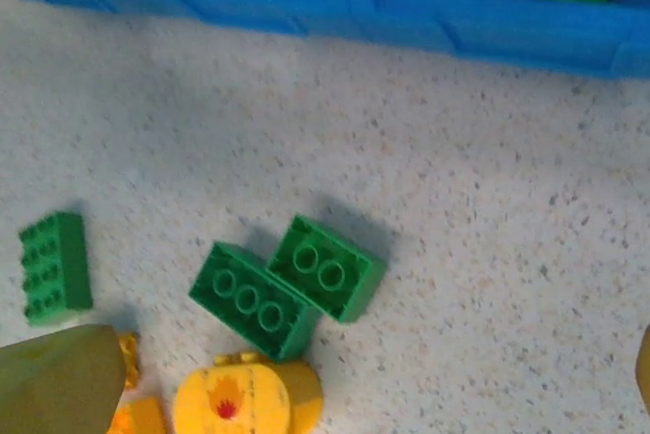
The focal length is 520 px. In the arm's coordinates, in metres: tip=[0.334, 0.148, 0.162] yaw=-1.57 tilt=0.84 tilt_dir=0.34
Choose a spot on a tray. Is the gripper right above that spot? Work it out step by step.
Tray: pixel (382, 7)
Going straight down, the gripper lands at: (500, 335)
Offset right in the image ≈ -0.030 m
Offset up in the image ≈ 0.135 m
Image right, in the arm's axes = (cos(yaw), sin(yaw)) = (cos(-1.57), sin(-1.57)) = (0.001, -1.000)
Image up, in the arm's axes = (-sin(yaw), cos(yaw)) = (1.000, 0.001)
Move = offset right × image right + offset up × image up = -0.030 × (0.001, -1.000) + 0.135 × (1.000, 0.001) = (0.135, 0.030) m
New position = tip + move = (0.334, 0.148) + (0.135, 0.030) = (0.469, 0.178) m
Length of the move = √(0.135² + 0.030²) = 0.138 m
Lined up (within 0.02 m)? 0.138 ≥ 0.02, so no
